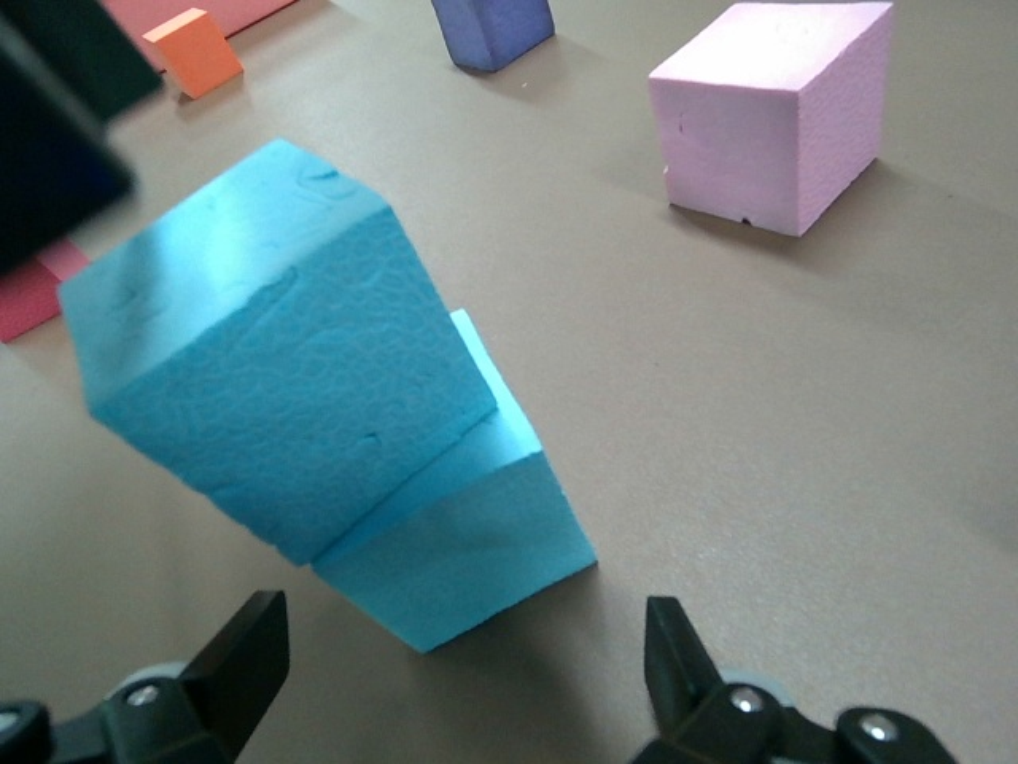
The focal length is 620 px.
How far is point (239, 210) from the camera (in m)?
0.12
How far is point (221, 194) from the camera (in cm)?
13.0
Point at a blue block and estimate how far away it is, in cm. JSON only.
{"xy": [271, 346], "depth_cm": 10.9}
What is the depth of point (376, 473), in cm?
13.9
